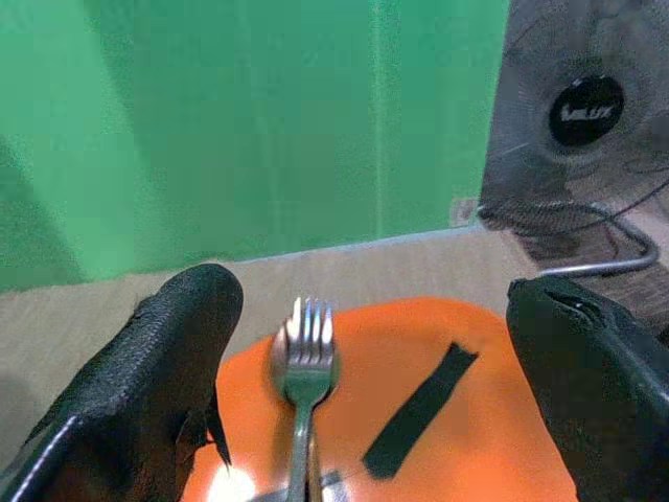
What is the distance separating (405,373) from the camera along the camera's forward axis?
0.257 m

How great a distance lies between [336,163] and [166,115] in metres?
0.116

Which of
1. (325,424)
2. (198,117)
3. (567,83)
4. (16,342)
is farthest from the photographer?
(567,83)

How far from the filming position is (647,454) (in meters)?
0.060

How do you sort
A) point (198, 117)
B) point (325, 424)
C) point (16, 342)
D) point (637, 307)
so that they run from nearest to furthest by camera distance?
1. point (325, 424)
2. point (198, 117)
3. point (16, 342)
4. point (637, 307)

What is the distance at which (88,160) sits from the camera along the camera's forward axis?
27.9 cm

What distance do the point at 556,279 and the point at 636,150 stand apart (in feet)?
2.283

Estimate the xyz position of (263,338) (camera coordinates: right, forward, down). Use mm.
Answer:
(-50, 293, 61)

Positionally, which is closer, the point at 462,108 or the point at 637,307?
the point at 462,108

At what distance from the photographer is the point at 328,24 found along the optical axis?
0.832ft

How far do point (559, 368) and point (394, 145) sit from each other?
0.810 feet

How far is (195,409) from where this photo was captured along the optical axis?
0.257ft

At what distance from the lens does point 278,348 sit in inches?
10.69

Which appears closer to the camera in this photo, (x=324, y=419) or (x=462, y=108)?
(x=324, y=419)

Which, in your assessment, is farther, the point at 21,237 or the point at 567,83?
the point at 567,83

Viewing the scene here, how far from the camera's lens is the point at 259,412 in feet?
0.787

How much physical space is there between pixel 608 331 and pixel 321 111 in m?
0.244

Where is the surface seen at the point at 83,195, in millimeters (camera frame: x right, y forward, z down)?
(-175, 292, -38)

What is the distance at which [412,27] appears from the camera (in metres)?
0.262

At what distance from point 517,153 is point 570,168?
0.289 ft

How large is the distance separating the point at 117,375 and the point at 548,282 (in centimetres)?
8.2

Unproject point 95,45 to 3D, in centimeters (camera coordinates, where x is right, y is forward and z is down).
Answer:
(-13.8, 24.2, -11.7)

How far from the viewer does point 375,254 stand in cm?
35.8
